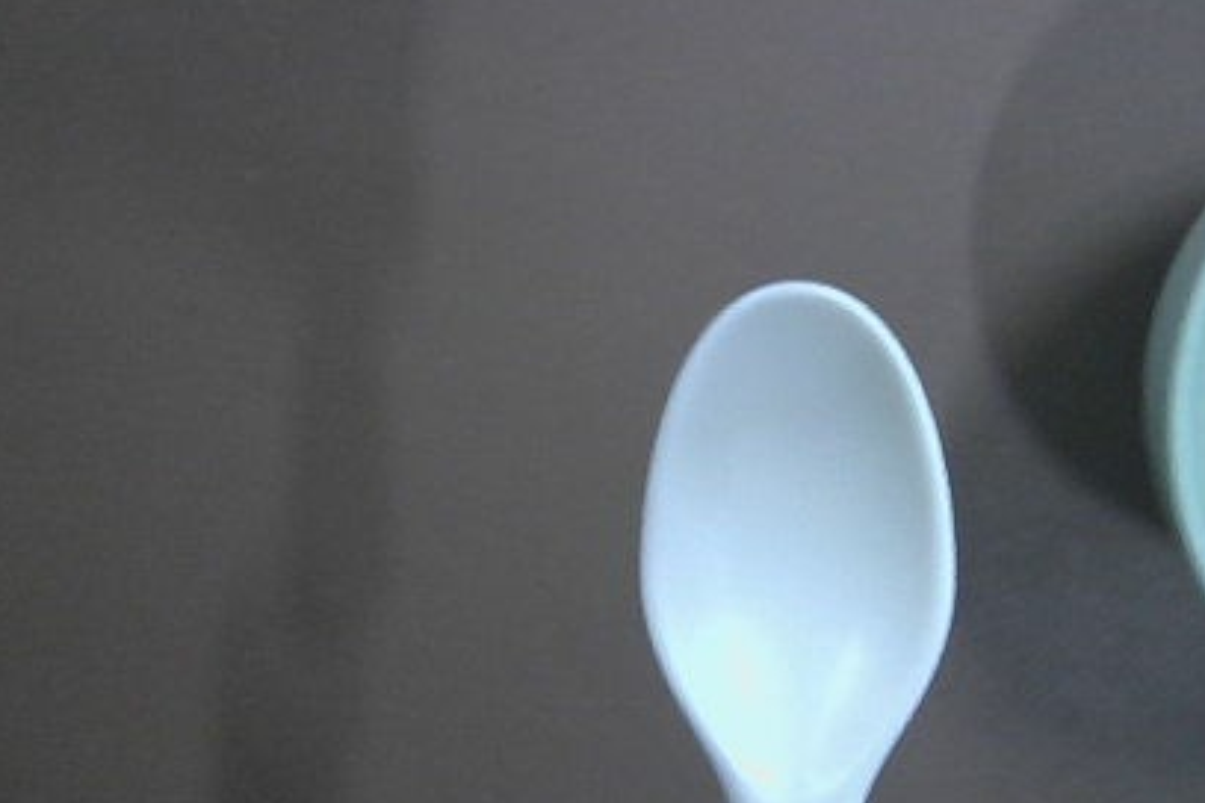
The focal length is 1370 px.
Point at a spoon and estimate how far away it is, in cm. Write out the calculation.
Location: (795, 518)
Opposite edges: (651, 630), (946, 630)
Size in pixels = 946 - 651 = 295 px
Actual size ≈ 3.4 cm
Depth = focal length × actual size / size in pixels = 1370 × 3.4 / 295 = 15.8 cm
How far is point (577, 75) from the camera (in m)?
0.295
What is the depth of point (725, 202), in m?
0.300
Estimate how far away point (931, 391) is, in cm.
30.7
